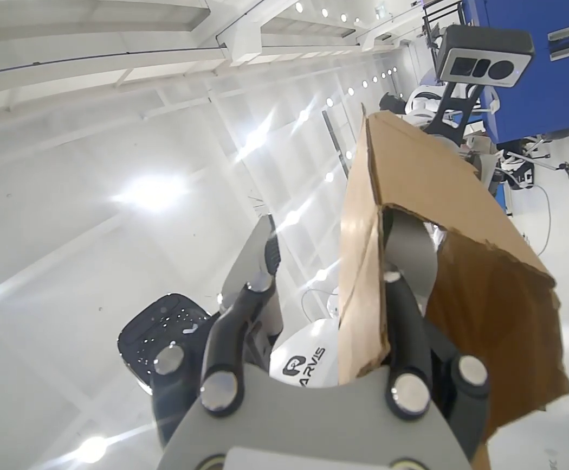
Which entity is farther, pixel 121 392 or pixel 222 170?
pixel 222 170

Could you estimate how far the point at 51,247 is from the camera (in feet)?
9.180

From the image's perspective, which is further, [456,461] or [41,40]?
[41,40]

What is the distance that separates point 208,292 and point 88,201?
182.7cm

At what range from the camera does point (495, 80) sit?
18.4 centimetres

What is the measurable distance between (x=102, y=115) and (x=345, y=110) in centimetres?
512.9

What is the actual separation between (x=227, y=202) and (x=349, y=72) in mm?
5221

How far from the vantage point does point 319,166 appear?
5.430 metres

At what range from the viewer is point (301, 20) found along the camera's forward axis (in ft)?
15.709

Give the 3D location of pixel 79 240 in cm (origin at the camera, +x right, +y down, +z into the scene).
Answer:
(-222.9, 5.5, 293.3)

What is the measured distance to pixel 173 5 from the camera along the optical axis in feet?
10.775

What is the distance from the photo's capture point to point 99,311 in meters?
2.995

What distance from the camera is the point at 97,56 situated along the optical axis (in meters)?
2.865

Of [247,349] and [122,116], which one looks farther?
[122,116]

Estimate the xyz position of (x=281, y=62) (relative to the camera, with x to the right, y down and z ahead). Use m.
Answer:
(-0.045, -3.576, 5.097)

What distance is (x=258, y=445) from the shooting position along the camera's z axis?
2.10 inches

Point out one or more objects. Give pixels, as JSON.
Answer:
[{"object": "carton", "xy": [433, 202]}]

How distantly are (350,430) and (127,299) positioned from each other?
3.683 m
